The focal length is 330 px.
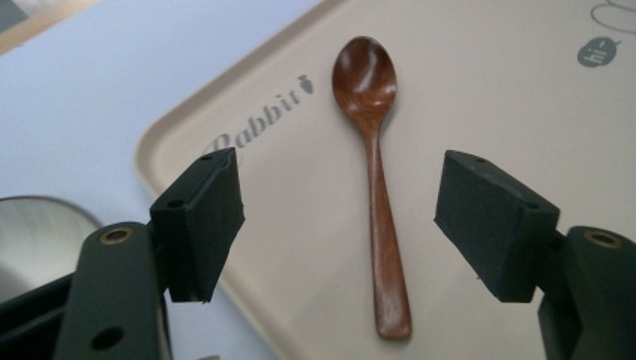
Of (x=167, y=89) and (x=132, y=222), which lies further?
(x=167, y=89)

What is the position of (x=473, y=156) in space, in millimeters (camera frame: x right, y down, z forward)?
(49, -7, 101)

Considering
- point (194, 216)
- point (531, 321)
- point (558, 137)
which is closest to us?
point (194, 216)

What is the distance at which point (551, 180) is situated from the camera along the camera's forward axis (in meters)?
0.171

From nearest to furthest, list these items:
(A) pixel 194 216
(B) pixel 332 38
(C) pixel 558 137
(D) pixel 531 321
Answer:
(A) pixel 194 216
(D) pixel 531 321
(C) pixel 558 137
(B) pixel 332 38

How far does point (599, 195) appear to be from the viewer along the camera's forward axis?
0.164 meters

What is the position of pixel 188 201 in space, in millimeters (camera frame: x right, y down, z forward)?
(-30, 5, 76)

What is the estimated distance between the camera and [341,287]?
16.0 cm

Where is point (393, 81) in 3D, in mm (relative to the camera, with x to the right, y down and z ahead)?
(49, -62, 207)

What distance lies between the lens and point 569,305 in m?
0.066

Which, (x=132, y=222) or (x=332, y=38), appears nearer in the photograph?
(x=132, y=222)

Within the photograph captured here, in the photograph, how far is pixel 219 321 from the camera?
6.36 inches

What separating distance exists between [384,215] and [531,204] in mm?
97

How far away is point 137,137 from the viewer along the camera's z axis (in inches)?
9.17

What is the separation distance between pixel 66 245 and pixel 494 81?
0.274 metres

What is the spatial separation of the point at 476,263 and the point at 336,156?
0.390ft

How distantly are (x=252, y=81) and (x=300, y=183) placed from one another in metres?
0.096

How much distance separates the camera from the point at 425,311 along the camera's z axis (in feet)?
0.491

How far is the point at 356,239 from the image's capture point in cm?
17.1

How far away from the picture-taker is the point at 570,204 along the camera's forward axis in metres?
0.164

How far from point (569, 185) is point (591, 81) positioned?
0.078 m

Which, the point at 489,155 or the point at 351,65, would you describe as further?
the point at 351,65
